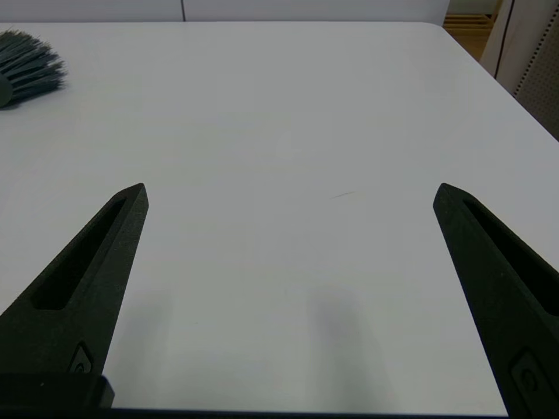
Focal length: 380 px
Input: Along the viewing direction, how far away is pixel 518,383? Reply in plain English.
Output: From the viewpoint of this photo, pixel 518,383 is 9.3 centimetres away.
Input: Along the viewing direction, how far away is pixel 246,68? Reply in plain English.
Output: From the viewpoint of this photo, pixel 246,68 is 44.1 centimetres away.
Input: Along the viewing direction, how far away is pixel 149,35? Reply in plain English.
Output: From the viewpoint of this photo, pixel 149,35 is 49.8 centimetres away.
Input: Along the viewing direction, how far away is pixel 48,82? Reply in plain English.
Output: From the viewpoint of this photo, pixel 48,82 is 36.8 centimetres away.
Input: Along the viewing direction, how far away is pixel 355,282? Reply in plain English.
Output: From the viewpoint of this photo, pixel 355,282 is 24.2 centimetres away.
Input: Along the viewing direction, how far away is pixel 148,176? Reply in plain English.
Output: From the viewpoint of this photo, pixel 148,176 is 29.8 centimetres away.
